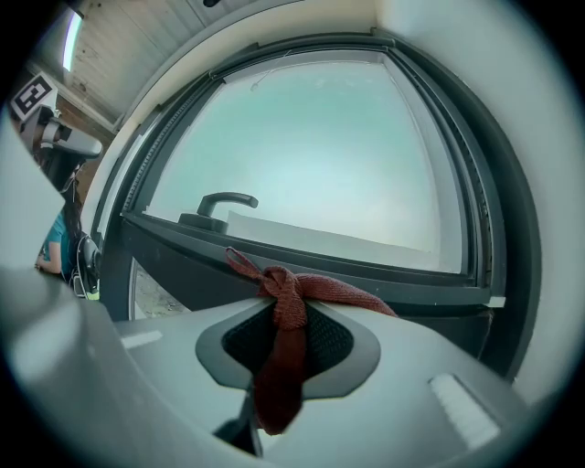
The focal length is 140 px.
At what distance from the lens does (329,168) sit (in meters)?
0.215

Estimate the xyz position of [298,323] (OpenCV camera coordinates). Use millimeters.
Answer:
(4, 65, 86)

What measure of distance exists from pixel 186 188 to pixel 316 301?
395 mm

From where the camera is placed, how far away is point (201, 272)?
0.474 feet

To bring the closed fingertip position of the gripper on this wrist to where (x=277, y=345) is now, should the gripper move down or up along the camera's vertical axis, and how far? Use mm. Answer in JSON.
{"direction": "down", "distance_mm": 32}

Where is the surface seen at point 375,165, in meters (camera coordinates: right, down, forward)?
(0.137, -0.105, 0.197)

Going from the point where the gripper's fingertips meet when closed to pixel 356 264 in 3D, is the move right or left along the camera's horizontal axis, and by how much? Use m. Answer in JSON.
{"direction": "right", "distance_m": 0.064}

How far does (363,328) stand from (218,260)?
0.430 feet

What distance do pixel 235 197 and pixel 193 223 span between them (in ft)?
0.305

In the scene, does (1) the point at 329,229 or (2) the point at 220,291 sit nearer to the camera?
(2) the point at 220,291

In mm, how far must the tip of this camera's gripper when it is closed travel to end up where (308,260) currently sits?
37

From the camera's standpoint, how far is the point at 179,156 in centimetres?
37.5

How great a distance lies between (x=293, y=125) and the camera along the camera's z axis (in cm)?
26.2

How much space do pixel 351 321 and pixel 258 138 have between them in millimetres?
352

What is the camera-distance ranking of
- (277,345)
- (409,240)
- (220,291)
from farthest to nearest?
(409,240), (220,291), (277,345)

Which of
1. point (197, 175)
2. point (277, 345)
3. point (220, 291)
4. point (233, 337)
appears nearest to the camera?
point (233, 337)

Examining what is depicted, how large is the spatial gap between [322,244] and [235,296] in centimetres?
12.7

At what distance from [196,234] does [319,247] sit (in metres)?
0.170

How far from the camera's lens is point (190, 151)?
0.357 meters

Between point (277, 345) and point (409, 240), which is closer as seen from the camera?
point (277, 345)

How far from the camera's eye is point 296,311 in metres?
0.088

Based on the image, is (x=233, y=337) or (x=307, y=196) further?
(x=307, y=196)

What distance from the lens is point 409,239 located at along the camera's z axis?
0.160 m

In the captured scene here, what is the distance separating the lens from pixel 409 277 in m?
0.098

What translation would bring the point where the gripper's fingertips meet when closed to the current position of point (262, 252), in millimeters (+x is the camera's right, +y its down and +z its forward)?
(-23, -30, 30)

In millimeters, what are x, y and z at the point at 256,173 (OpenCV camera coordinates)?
(-69, -108, 250)

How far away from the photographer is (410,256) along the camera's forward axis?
0.501ft
